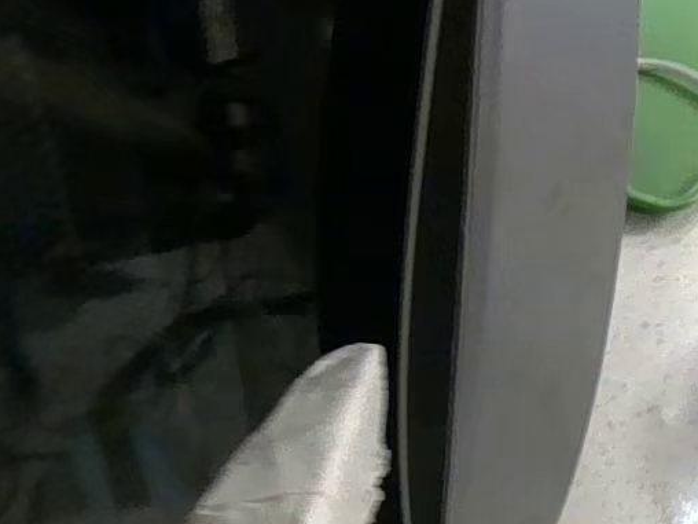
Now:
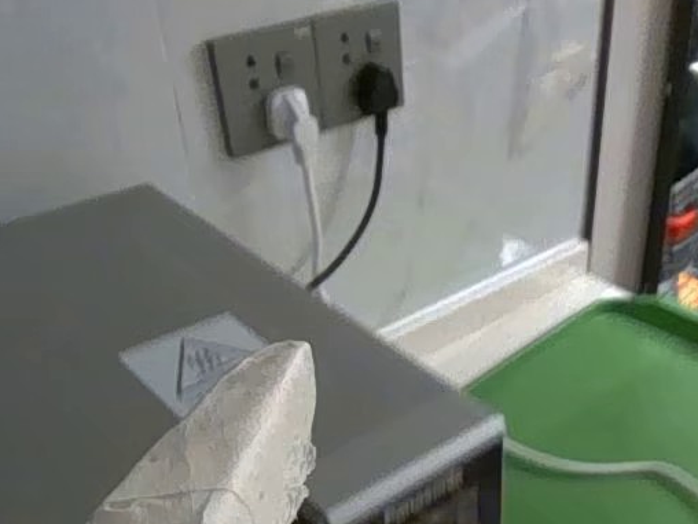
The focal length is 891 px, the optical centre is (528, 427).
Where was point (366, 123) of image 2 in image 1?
out of view
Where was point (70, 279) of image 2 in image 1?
out of view
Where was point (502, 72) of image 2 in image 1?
out of view
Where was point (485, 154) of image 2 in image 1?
out of view
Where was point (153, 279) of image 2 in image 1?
out of view
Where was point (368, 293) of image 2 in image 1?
out of view
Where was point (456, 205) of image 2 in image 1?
out of view
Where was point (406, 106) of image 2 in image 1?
out of view
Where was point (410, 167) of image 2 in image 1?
out of view
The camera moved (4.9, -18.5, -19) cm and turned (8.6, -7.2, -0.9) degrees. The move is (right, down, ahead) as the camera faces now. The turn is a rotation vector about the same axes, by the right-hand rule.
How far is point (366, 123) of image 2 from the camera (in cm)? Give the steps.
Match in image 1: out of view, so can't triangulate
Depth ≈ 79.9 cm
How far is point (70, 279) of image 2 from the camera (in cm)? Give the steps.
Match in image 1: out of view, so can't triangulate
Depth ≈ 47.1 cm
